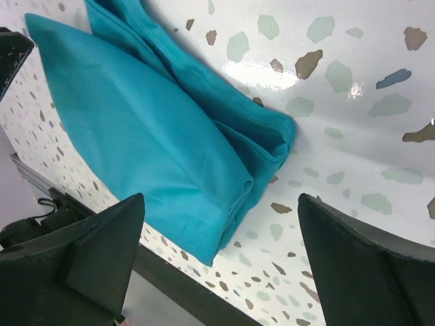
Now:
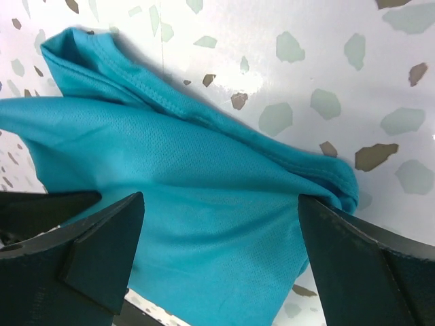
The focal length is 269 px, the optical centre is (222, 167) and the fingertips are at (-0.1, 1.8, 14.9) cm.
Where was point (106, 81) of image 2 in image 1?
[129, 30]
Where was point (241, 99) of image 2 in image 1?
[213, 36]
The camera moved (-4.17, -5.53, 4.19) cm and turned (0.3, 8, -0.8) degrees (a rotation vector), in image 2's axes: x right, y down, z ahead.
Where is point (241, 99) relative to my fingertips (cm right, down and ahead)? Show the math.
Same point in image 1: (213, 36)
Lens distortion: small
Without the rotation = (213, 36) rotated by (-0.3, -8, 0.8) degrees = (177, 36)
Shift in x = 177 - 241 = -64 px
Pixels from centre = 177 - 222 = -45 px
Depth = (focal length × move right - pixels from centre × move ahead) / shift = (269 × (-4.17) - (-45) × 4.19) / (-64) = (-1121.73 - (-188.55)) / (-64) = -933.18 / (-64) = 14.6 cm
Right of the camera = (x - centre x) × depth / focal length = (241 - 222) × 14.6 / 269 = 1.0 cm
Down from the camera = (y - centre y) × depth / focal length = (99 - 167) × 14.6 / 269 = -3.7 cm
From the fingertips = (right, down, depth) - fingertips = (1.0, -3.7, 14.6) - (-0.1, 1.8, 14.9) = (1.1, -5.5, -0.3) cm
Between the fingers? no
